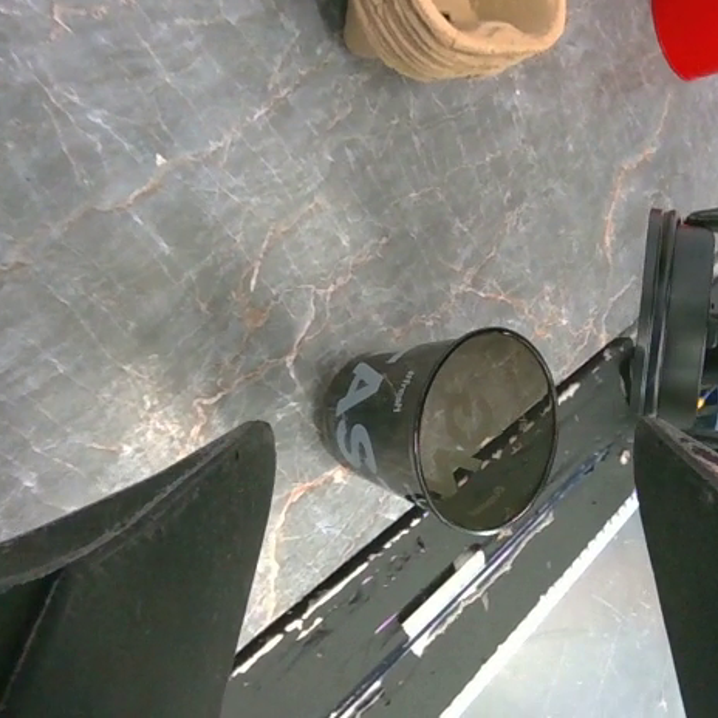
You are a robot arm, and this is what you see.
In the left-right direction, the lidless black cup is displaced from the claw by 2 cm left.
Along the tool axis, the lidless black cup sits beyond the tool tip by 6 cm.
